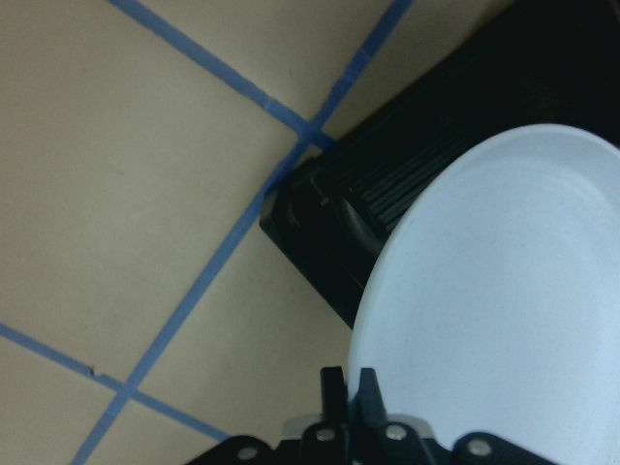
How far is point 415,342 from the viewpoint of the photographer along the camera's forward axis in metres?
0.176

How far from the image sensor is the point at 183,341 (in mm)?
327

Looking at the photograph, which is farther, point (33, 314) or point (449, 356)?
point (33, 314)

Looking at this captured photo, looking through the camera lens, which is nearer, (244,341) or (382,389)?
(382,389)

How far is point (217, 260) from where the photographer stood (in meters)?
0.308

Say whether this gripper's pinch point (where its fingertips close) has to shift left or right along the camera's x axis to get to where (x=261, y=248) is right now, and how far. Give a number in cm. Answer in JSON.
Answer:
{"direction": "left", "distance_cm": 4.8}

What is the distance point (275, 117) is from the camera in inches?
11.08

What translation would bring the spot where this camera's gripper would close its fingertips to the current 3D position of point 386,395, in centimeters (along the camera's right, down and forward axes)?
(1.5, 0.3, 0.7)

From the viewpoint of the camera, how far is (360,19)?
0.268 meters

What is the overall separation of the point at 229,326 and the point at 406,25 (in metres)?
0.232

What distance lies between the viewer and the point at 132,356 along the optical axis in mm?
326

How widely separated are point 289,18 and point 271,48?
20mm

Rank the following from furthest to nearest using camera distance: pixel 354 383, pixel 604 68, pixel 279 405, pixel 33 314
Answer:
pixel 279 405, pixel 33 314, pixel 604 68, pixel 354 383

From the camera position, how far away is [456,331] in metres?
0.183

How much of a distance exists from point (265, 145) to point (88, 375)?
21.3 cm

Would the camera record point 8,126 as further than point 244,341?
No

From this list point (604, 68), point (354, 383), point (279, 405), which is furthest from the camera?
point (279, 405)

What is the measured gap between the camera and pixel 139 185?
0.288 meters

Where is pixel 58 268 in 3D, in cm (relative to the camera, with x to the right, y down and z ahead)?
(-17.0, 2.3, 30.1)

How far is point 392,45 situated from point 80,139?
20.0 cm

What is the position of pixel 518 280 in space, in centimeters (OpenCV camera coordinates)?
(8.8, 2.0, 19.1)

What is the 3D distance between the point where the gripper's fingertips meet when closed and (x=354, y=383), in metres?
0.019

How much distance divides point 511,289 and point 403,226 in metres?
0.064

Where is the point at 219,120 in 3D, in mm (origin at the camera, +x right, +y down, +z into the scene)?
(-58, -71, 280)

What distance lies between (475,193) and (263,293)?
0.184 metres

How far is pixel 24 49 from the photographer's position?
259mm

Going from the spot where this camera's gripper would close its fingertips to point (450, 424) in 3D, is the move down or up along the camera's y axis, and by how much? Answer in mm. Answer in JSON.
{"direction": "down", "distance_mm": 20}
